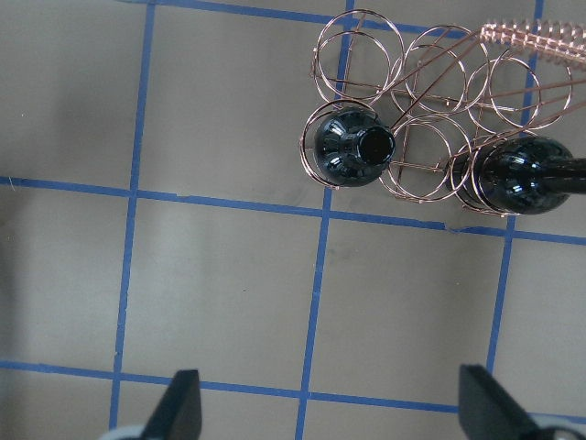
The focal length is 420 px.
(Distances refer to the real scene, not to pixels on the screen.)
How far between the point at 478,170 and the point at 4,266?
1.897ft

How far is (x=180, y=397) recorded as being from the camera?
12.4 cm

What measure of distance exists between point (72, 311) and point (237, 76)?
0.365 meters

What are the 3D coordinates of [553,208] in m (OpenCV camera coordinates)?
(0.227, -0.008, 0.376)

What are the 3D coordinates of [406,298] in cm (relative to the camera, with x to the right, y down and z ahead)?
(13.9, 10.5, 54.7)

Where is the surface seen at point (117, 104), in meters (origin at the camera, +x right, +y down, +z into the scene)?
(-0.224, -0.141, 0.524)

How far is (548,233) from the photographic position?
0.544 metres

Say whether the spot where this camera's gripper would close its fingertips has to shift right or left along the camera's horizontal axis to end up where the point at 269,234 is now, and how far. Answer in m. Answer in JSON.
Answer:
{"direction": "left", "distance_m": 0.047}

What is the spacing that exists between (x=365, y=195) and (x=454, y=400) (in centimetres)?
29.5

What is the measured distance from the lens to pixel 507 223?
0.543 m

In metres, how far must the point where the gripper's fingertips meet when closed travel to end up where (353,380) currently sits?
0.427

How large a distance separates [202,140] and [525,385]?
0.527 meters

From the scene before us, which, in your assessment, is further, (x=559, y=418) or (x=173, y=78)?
(x=559, y=418)

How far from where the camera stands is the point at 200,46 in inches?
20.50

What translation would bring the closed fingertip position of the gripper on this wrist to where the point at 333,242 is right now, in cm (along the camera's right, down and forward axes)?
(3.4, -2.8, 38.1)

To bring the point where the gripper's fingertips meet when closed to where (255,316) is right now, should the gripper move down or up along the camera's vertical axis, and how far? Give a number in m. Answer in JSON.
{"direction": "down", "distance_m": 0.068}

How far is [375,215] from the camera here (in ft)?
1.769

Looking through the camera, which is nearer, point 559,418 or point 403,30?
point 403,30

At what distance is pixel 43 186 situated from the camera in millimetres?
531

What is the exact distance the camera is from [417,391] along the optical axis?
55.6 centimetres

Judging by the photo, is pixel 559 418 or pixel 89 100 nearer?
pixel 89 100

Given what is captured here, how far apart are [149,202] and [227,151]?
0.385 feet

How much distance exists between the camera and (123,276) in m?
0.540

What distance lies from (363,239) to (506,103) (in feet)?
0.816

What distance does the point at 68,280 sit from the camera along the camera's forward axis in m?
0.540
